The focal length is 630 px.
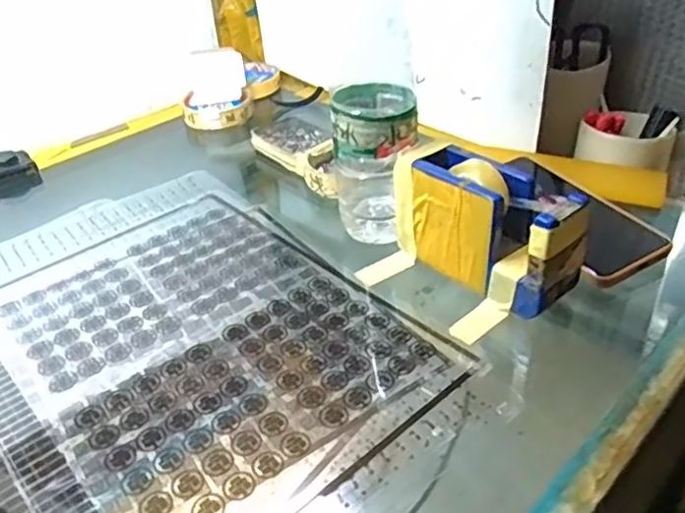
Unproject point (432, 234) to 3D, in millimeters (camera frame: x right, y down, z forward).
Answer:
(66, -16, 463)

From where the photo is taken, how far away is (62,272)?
50.8 centimetres

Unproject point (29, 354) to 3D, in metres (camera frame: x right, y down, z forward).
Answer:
(-0.213, 0.066, 0.429)

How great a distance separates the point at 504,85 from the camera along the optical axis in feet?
1.991

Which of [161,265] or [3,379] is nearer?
[3,379]

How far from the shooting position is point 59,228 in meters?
0.566

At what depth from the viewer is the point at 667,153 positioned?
1.906 ft

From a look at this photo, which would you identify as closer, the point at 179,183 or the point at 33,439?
the point at 33,439

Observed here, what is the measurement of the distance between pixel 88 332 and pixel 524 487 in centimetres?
37.4

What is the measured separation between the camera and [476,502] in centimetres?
51.2

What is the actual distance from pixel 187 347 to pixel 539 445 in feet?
1.055

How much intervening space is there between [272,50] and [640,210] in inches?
20.67

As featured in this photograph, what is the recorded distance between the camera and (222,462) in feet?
1.138

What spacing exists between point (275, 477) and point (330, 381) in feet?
0.240

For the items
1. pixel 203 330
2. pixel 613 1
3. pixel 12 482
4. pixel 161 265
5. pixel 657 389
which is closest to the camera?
pixel 12 482

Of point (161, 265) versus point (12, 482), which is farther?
point (161, 265)

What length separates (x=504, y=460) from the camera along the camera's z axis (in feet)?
1.779

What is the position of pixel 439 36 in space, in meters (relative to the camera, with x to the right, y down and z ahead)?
(0.098, -0.223, 0.642)

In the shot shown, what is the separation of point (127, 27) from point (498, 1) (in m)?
0.477

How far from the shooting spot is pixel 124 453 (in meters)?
0.356

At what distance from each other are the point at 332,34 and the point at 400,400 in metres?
0.542

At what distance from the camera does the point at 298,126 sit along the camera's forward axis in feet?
2.316

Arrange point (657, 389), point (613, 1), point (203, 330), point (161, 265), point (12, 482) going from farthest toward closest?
point (613, 1) → point (161, 265) → point (203, 330) → point (657, 389) → point (12, 482)
